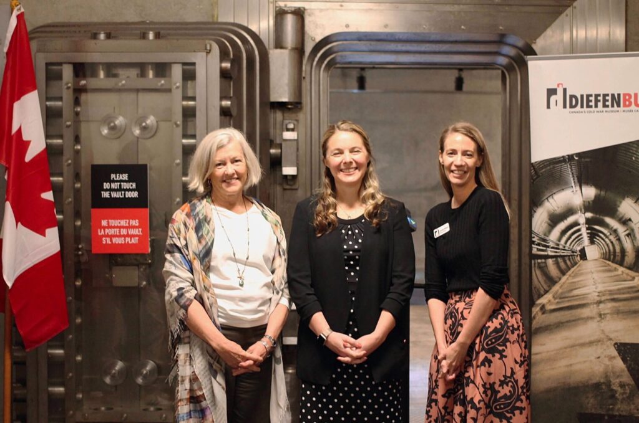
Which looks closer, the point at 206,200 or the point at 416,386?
the point at 206,200

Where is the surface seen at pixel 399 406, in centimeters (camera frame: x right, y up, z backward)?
(26, -62, -200)

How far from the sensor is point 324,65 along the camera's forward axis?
317 cm

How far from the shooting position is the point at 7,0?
309cm

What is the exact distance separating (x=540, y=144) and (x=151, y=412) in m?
2.13

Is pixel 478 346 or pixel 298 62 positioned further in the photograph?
pixel 298 62

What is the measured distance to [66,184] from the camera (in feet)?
8.92

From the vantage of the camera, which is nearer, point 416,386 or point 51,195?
point 51,195

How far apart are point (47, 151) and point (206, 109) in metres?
0.73

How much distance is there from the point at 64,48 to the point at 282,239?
137 cm

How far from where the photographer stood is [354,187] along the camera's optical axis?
6.73 feet

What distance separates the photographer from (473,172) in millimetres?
2000

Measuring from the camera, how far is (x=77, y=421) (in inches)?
107

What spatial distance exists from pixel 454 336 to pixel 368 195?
1.71 ft

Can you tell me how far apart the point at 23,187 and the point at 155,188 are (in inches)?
20.4

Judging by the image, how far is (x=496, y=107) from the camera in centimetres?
765

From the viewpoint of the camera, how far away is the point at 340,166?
201 cm

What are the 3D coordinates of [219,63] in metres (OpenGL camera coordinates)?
(-0.43, 0.63, -2.67)

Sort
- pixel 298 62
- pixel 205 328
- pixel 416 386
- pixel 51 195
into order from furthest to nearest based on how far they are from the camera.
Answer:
pixel 416 386
pixel 298 62
pixel 51 195
pixel 205 328

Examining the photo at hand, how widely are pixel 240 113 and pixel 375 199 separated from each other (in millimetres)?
1033

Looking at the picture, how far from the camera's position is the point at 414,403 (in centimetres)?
374

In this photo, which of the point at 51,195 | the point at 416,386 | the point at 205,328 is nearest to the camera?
the point at 205,328

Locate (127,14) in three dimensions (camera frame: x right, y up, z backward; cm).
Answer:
(-95, 98, -310)
